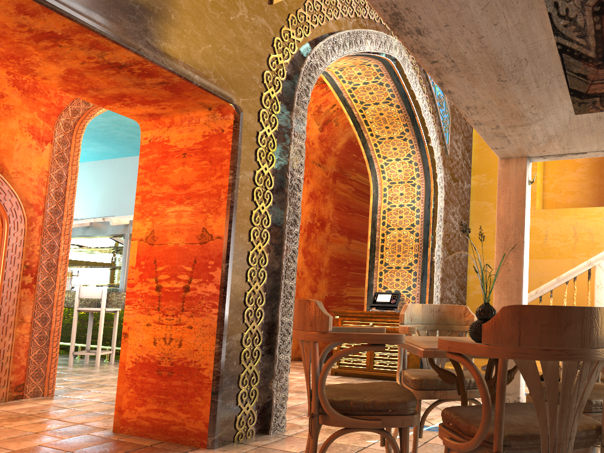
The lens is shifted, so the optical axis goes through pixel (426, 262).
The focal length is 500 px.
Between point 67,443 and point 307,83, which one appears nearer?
point 67,443

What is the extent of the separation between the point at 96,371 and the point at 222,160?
5542 mm

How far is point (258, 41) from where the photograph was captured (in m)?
4.29

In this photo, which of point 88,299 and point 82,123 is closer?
point 82,123

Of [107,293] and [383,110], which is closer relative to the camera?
[383,110]

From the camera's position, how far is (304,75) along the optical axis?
476cm

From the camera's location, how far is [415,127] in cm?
769

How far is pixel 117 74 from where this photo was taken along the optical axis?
354cm

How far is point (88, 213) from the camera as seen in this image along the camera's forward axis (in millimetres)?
12178

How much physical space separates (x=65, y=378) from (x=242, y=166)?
503 centimetres

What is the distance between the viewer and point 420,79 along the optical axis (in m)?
7.58

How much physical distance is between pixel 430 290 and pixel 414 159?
2130mm

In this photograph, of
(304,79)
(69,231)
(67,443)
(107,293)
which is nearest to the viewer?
(67,443)

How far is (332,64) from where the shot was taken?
262 inches

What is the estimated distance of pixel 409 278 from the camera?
8.15m

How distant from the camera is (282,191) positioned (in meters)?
4.61

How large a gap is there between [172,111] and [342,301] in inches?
306

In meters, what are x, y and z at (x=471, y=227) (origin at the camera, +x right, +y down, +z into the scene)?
(0.95, -0.70, 10.00)

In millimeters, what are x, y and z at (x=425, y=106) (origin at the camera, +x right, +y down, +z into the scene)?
(-4, -2329, 7499)

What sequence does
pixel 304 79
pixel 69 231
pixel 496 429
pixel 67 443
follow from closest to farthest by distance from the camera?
1. pixel 496 429
2. pixel 67 443
3. pixel 304 79
4. pixel 69 231

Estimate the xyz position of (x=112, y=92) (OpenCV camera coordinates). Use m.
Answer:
(-2.41, -1.31, 3.86)

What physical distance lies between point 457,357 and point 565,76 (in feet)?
6.21

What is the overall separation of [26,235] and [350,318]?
4230 millimetres
